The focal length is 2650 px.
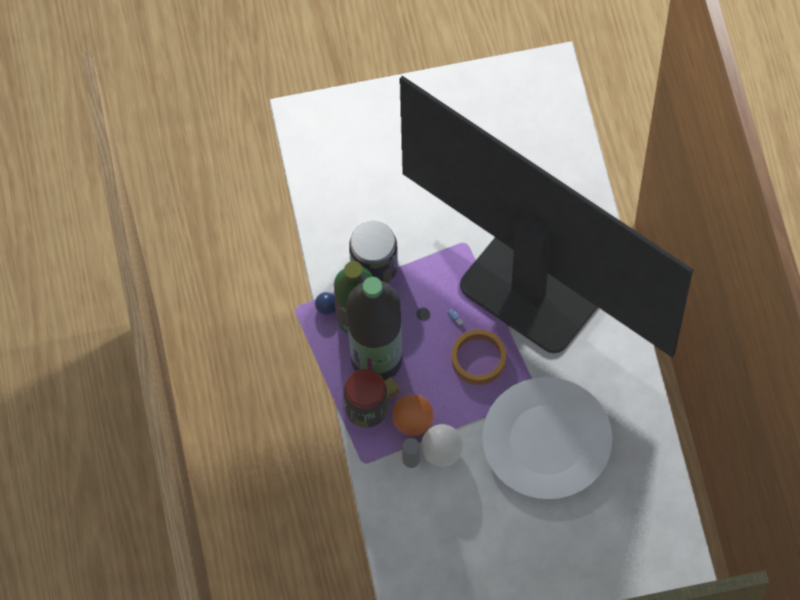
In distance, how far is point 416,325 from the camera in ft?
14.91

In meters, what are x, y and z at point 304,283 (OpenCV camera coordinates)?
(-0.200, -0.035, 5.542)

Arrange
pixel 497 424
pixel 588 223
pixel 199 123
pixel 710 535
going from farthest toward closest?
1. pixel 199 123
2. pixel 710 535
3. pixel 497 424
4. pixel 588 223

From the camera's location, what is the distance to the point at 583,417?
14.647 feet

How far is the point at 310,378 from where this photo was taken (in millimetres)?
5457

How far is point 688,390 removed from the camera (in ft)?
17.48

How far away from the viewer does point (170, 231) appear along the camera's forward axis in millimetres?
5594

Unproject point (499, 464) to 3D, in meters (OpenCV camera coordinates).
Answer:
(0.167, 0.275, 4.429)

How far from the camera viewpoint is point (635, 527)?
173.10 inches

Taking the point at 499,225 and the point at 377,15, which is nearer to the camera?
the point at 499,225

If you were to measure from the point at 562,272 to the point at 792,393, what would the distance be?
43.0 centimetres

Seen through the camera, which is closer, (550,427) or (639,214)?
(550,427)

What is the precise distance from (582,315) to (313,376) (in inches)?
41.46

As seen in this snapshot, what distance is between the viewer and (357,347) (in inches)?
172.73

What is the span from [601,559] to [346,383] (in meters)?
0.51

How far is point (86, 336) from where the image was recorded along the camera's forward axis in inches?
216.57

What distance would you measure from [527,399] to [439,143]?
0.47m
